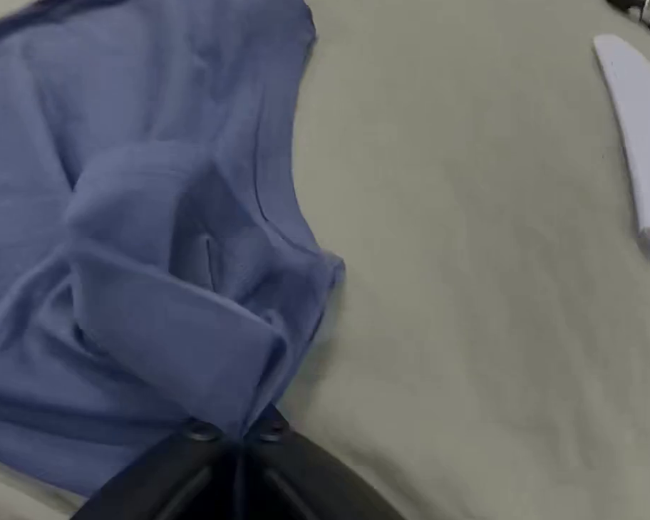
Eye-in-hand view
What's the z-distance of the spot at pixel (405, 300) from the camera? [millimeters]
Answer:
173
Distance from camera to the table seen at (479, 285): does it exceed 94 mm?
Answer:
yes
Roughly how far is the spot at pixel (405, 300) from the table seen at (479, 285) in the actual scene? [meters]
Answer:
0.036
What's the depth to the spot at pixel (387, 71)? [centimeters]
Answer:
25.2
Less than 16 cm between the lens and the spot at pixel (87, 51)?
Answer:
no
